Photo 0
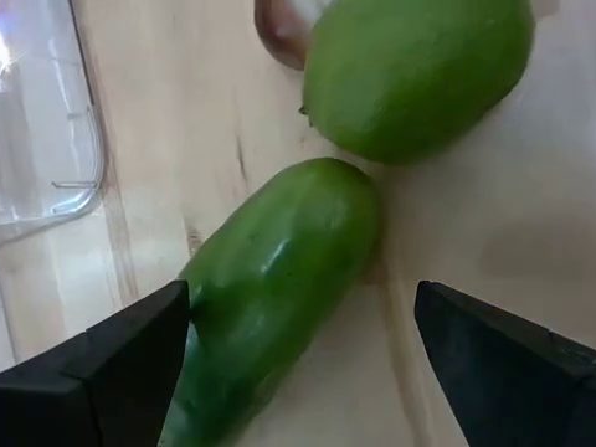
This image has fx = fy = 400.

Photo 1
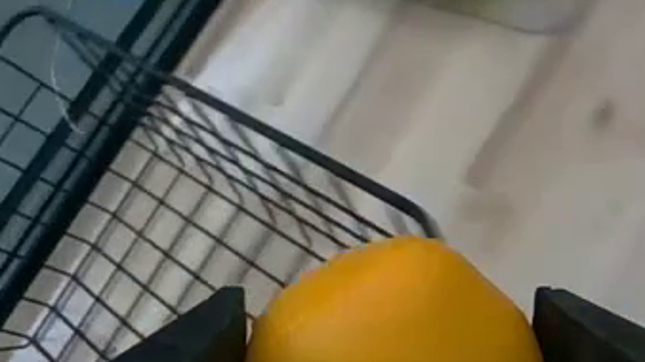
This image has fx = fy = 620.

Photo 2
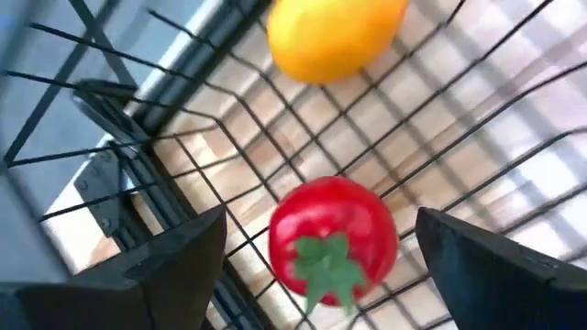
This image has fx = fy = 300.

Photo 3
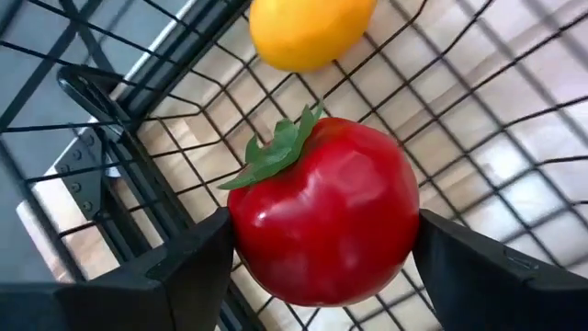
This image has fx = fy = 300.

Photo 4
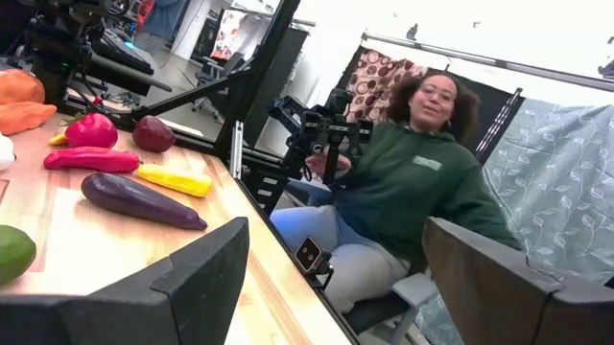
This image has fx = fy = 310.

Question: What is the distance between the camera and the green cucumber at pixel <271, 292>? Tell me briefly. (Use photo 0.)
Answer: About 4.2 in from the camera.

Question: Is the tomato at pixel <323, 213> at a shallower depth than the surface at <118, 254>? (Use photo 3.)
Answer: Yes.

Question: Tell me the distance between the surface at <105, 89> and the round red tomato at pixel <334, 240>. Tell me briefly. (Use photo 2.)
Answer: approx 8.5 in

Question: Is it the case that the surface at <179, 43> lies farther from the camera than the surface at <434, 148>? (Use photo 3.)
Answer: Yes.

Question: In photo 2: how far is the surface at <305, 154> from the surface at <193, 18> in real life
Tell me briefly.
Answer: 5.0 in or so.

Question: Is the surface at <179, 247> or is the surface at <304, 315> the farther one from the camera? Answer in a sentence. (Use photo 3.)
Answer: That would be the surface at <304, 315>.

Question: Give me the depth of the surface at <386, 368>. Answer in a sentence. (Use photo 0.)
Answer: It's about 5.1 in away.

